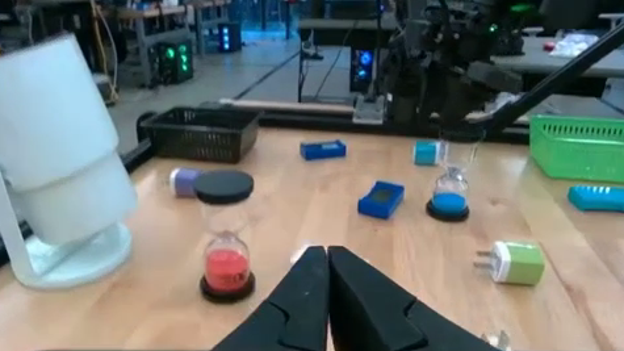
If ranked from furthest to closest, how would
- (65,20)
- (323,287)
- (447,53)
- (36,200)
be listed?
1. (65,20)
2. (447,53)
3. (36,200)
4. (323,287)

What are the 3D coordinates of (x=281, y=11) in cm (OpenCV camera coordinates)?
(-29.2, -154.2, 402.1)

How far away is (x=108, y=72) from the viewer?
365.9 centimetres

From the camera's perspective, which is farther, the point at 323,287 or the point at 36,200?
the point at 36,200

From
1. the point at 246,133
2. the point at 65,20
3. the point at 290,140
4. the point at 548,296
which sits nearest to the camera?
the point at 548,296

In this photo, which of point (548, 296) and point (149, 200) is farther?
point (149, 200)

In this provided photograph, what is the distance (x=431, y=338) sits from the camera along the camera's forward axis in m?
0.062

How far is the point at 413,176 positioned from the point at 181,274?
0.331m

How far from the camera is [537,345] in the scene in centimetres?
30.3

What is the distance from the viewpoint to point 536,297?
0.351m

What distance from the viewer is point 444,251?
16.05 inches

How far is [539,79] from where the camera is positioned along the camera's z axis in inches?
37.77

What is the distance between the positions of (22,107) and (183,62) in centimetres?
378.3

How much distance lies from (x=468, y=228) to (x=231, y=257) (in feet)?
0.837

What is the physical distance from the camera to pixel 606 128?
62.1 centimetres

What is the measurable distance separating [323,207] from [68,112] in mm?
278

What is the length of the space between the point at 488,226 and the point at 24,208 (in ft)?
1.420

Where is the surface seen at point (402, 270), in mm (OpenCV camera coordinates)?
(79, 83, 379)

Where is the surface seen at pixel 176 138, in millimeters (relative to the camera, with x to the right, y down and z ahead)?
(-192, -52, 590)

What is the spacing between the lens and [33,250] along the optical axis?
0.362 meters

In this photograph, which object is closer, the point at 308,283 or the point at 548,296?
the point at 308,283

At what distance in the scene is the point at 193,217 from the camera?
45.6cm

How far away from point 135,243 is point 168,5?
3476 millimetres
